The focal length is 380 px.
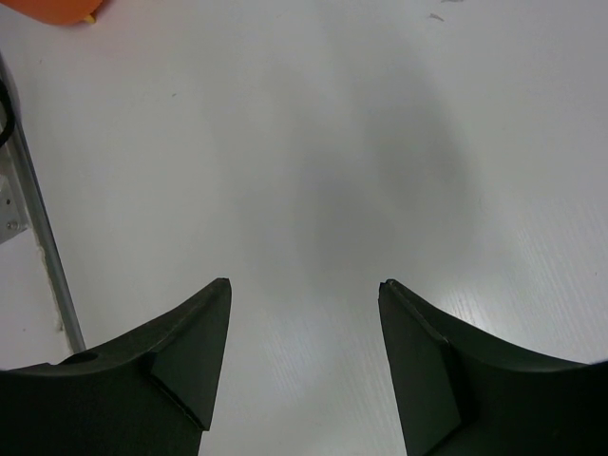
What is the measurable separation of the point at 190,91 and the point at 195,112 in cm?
2.2

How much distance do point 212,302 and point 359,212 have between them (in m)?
0.225

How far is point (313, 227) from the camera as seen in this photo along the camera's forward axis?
0.342 m

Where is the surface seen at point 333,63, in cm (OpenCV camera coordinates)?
(2.1, -15.2, 33.5)

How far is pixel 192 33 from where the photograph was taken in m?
0.377

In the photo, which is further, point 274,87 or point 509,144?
point 274,87

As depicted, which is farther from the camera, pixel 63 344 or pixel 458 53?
pixel 63 344

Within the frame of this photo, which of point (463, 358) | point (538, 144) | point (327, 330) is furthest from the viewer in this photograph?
point (327, 330)

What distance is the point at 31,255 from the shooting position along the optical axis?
43.6 cm

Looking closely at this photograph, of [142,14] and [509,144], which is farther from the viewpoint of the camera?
[142,14]

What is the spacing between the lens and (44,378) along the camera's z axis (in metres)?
0.045

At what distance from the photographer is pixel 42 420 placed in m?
0.049

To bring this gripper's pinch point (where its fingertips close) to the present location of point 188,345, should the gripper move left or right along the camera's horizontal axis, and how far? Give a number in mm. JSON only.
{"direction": "left", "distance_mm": 29}

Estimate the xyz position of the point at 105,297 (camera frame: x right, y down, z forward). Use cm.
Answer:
(-22.9, 7.3, 41.3)

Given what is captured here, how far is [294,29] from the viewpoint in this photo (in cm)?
34.5

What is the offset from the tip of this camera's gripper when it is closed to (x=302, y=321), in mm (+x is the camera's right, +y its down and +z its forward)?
(-5, 61, 197)

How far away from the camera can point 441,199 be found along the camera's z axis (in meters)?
0.310

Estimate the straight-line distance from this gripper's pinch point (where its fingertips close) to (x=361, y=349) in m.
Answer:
0.205

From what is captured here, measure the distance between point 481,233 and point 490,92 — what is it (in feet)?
0.372

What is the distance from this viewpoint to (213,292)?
126mm

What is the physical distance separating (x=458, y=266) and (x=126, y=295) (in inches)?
13.35

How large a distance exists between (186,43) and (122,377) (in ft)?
1.295

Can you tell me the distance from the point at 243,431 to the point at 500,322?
26.0cm

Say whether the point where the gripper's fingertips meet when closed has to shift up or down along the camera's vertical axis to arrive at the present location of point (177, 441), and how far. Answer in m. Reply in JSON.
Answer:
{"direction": "down", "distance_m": 0.028}

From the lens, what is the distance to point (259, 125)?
356 millimetres

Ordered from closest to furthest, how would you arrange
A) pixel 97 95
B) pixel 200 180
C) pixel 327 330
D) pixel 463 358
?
1. pixel 463 358
2. pixel 327 330
3. pixel 200 180
4. pixel 97 95

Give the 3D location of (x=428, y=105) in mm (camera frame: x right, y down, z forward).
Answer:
(99, -106, 312)
